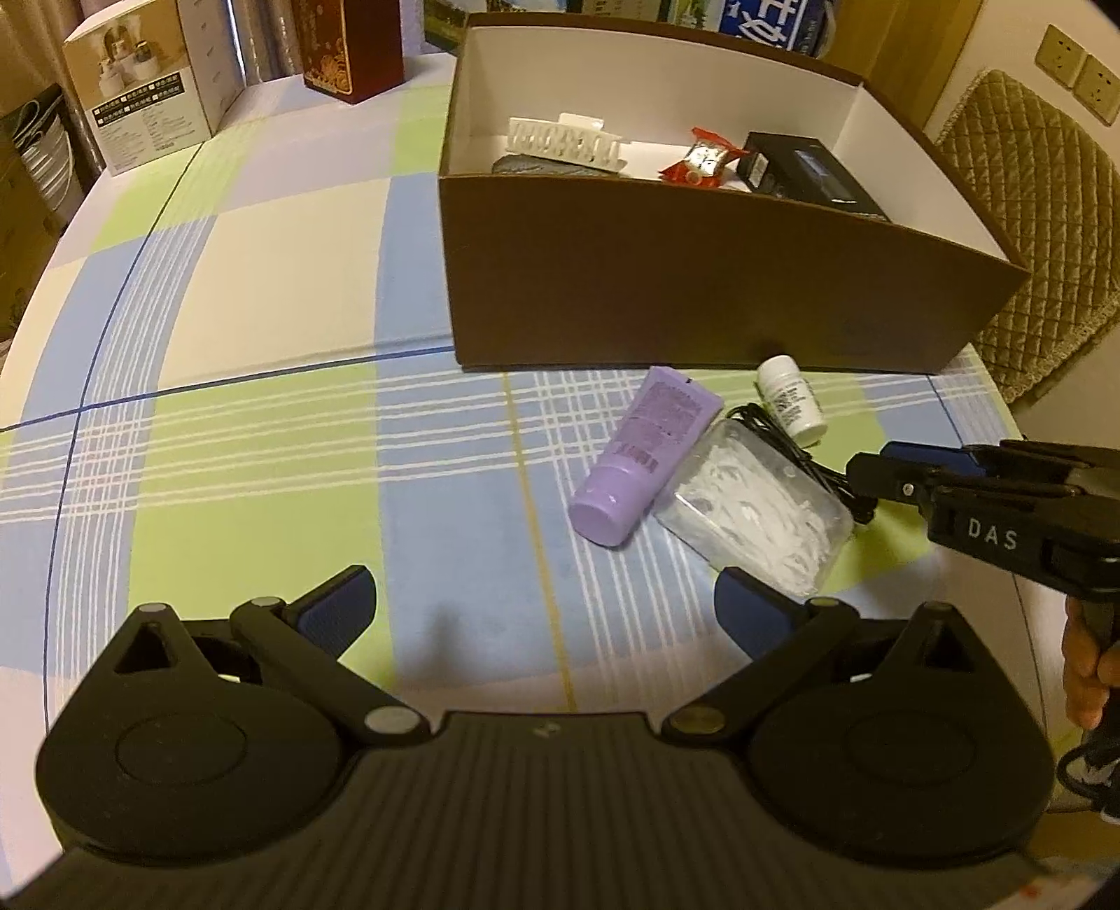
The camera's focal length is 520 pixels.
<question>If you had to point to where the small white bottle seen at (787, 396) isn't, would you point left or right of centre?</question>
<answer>left</answer>
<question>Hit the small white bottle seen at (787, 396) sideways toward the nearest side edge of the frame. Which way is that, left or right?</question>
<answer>right</answer>
